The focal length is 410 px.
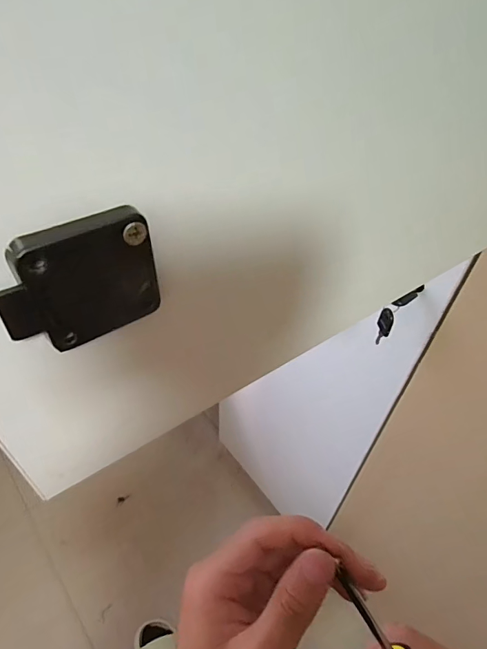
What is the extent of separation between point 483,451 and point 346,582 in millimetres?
418

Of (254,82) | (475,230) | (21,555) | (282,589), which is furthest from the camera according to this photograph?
(21,555)

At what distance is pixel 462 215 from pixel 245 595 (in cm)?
39.7

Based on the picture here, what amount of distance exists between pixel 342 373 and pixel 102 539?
0.836 metres

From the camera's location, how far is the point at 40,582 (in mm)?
984

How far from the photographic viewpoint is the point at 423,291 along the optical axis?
0.458 metres

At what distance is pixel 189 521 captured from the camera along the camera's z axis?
1.157 metres

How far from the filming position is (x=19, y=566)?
101.0 cm

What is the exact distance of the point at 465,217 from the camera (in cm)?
41.8

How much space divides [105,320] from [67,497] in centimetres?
119.7

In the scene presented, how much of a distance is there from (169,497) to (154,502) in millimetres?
46

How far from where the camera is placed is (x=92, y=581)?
39.24 inches

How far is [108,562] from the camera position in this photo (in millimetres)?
1037

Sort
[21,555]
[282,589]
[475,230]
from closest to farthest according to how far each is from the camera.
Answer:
[282,589] → [475,230] → [21,555]

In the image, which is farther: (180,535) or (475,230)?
(180,535)

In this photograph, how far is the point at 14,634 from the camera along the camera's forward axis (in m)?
0.905

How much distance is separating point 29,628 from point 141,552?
0.297m

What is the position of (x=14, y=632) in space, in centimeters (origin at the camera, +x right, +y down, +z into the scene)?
(-54.4, 73.4, 90.7)

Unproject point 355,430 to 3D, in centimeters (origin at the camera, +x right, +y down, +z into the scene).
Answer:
(20.6, 19.8, 73.9)

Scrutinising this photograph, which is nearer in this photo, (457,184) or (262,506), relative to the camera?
(457,184)

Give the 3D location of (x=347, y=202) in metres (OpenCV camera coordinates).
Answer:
(0.124, -0.144, 0.501)

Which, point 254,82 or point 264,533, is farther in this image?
point 254,82

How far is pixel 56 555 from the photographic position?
3.368 ft
